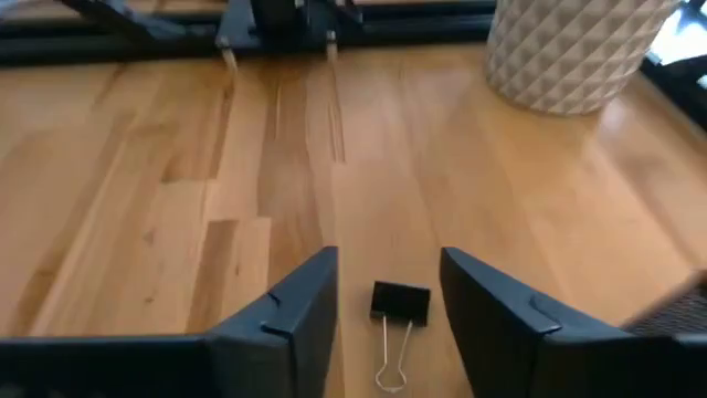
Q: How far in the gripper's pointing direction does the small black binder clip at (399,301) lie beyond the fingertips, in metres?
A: Around 0.073 metres.
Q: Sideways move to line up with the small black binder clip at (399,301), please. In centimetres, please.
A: 1.1 centimetres right.
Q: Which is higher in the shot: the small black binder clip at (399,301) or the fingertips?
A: The fingertips.
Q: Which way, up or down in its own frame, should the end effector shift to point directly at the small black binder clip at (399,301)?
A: Down.
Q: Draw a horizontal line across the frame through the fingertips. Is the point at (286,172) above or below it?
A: Above.
